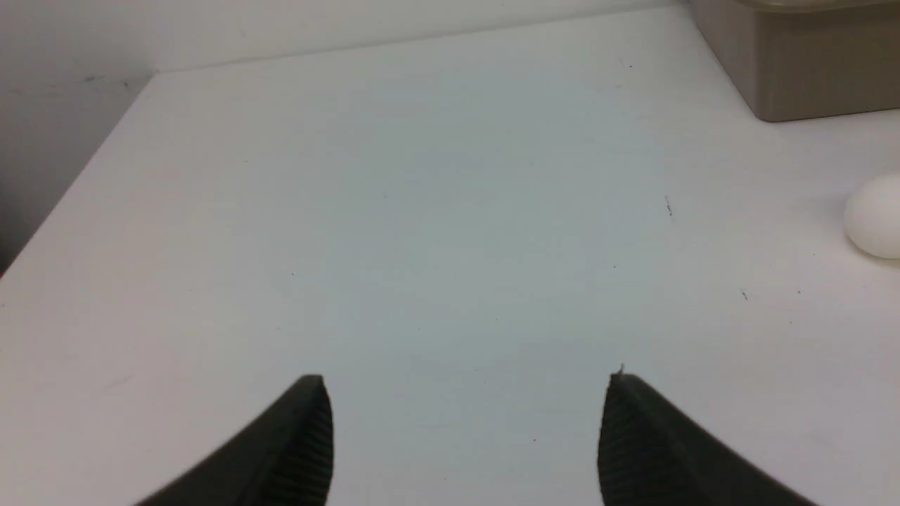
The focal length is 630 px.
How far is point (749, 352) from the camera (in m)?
0.283
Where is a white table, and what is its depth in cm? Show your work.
Location: (422, 210)
Endpoints: (21, 256), (864, 256)
Size in pixels = 864 - 21 = 843 px
Real size: about 48.4 cm
Depth = focal length * real size / size in pixels = 630 * 48.4 / 843 = 36.2 cm
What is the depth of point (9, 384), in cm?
32.4
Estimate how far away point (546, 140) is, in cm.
42.1
